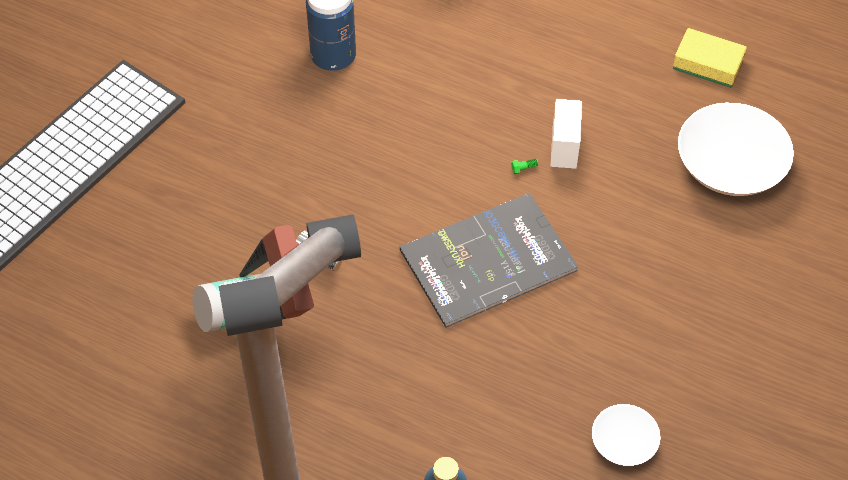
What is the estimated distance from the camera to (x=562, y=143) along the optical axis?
2189 mm

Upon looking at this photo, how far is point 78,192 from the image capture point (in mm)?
2193

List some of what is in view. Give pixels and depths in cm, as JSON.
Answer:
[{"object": "bolt", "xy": [523, 165], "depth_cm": 222.2}]

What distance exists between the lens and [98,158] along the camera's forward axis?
87.56 inches

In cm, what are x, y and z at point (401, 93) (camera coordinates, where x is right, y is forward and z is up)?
(-3.5, 231.7, 22.7)

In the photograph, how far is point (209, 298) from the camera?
1.953 m

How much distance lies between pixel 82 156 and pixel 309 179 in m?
0.339

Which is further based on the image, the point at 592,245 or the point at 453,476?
the point at 592,245

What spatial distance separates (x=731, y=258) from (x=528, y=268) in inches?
11.58

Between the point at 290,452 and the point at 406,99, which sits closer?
the point at 290,452

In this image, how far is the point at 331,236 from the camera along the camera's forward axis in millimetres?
1728

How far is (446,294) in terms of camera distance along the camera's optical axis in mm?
2099

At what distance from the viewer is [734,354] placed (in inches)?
81.05

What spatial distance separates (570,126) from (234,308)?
84.8cm

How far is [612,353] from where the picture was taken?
6.755 feet

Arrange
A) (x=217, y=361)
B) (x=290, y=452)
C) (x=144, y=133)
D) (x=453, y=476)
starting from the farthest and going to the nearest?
(x=144, y=133)
(x=217, y=361)
(x=453, y=476)
(x=290, y=452)

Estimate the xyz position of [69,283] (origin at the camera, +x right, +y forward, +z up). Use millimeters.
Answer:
(-502, 2121, -62)

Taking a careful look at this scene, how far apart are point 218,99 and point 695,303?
2.592ft
